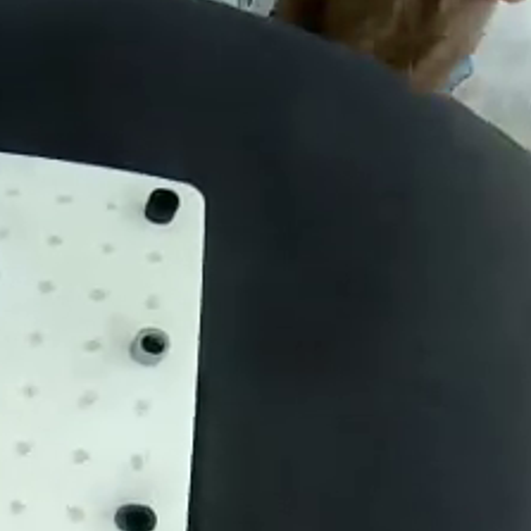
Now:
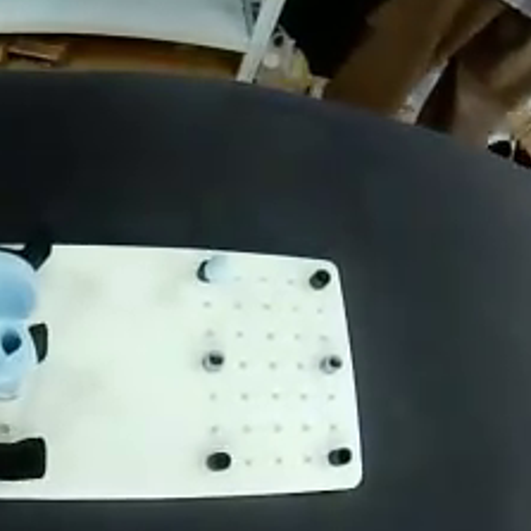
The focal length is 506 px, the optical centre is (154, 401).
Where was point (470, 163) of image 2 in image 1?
[453, 128]
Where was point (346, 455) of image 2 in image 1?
[147, 519]
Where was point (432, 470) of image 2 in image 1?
out of view
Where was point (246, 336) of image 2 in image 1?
[4, 284]
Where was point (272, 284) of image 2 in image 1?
[77, 208]
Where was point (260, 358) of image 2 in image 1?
[21, 322]
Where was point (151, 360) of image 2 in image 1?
out of view
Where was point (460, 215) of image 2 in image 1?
[432, 181]
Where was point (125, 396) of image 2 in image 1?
out of view
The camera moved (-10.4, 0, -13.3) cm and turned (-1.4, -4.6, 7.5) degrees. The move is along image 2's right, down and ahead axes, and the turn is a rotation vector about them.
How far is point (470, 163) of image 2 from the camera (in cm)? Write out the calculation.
In image 1: (453, 128)
Lens distortion: too large to triangulate
Depth ≈ 40.8 cm
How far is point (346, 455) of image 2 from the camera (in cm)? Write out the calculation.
In image 1: (147, 519)
Lens distortion: too large to triangulate
Depth ≈ 29.6 cm
